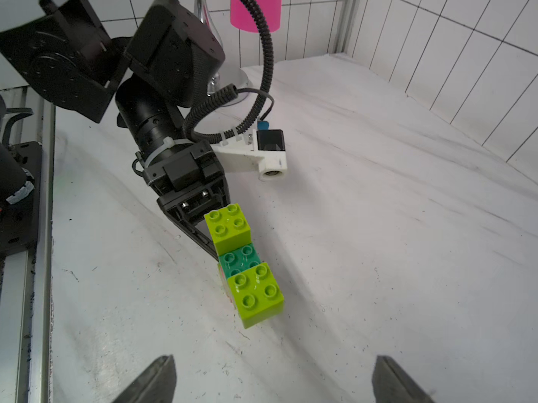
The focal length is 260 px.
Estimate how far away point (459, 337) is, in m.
0.271
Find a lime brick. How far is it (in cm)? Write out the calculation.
Position in the image: (258, 296)
Endpoints: (246, 270), (266, 318)
Size in pixels = sqrt((266 - 246)^2 + (318 - 270)^2) = 52 px
Physical size ≈ 3.5 cm
Distance = focal length * physical size / size in pixels = 260 * 3.5 / 52 = 17.5 cm
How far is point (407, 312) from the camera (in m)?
0.285
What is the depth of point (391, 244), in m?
0.343
